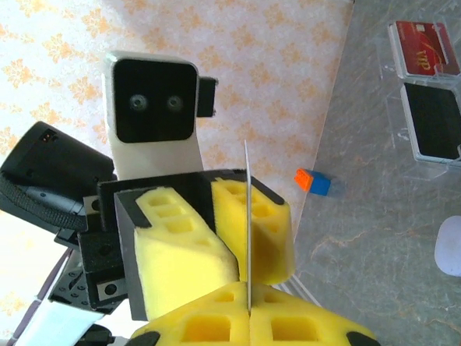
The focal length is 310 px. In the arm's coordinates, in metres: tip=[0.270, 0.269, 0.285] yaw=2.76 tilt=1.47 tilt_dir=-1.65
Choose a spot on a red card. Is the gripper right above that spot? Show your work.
Red card: at (420, 45)
Spot straight below the gripper: right of the image
Gap right in the image: about 0.032 m (measured parallel to the ground, though from here the point appears left of the landing spot)
Gap up in the image: about 0.295 m
Image right, in the arm's axes = (cos(yaw), sin(yaw)) = (cos(2.76), sin(2.76)) = (-0.928, 0.372)
Image up, in the arm's axes = (-sin(yaw), cos(yaw)) = (-0.372, -0.928)
Move = gap right * image right + gap up * image up = 0.032 * (-0.928, 0.372) + 0.295 * (-0.372, -0.928) = (-0.139, -0.262) m
Goal = tip + move = (0.270, 0.269) + (-0.139, -0.262) = (0.131, 0.007) m
Distance to move = sqrt((-0.139)^2 + (-0.262)^2) = 0.297 m
Lined up (within 0.02 m)? 0.297 >= 0.02, so no
